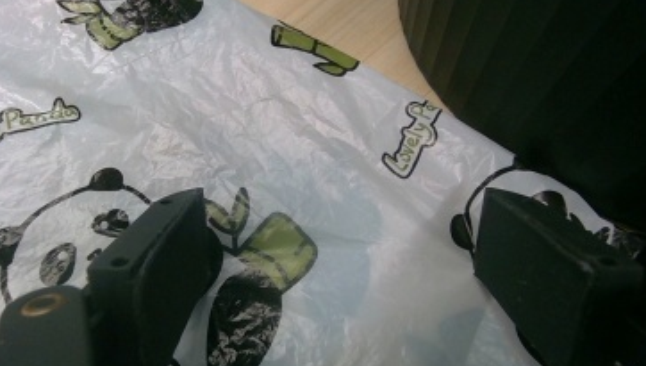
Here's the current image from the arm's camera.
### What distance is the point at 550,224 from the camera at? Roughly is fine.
8 cm

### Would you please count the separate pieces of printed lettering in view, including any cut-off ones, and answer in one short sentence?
There are two pieces of printed lettering in view.

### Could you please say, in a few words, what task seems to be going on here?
Handling a panda-printed plastic sheet or bag

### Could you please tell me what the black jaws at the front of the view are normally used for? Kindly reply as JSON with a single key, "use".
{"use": "gripping and holding objects"}

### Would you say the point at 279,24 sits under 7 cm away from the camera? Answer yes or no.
No

